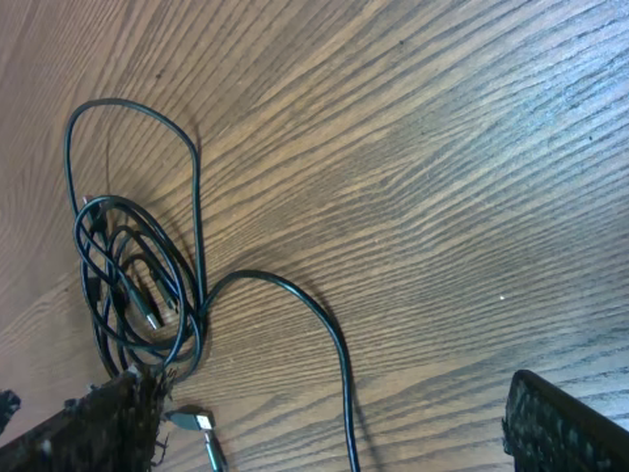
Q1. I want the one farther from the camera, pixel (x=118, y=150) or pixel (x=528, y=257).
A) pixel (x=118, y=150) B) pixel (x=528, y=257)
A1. A)

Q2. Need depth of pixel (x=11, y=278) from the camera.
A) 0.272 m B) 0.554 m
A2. B)

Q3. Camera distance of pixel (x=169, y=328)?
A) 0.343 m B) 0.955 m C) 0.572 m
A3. A)

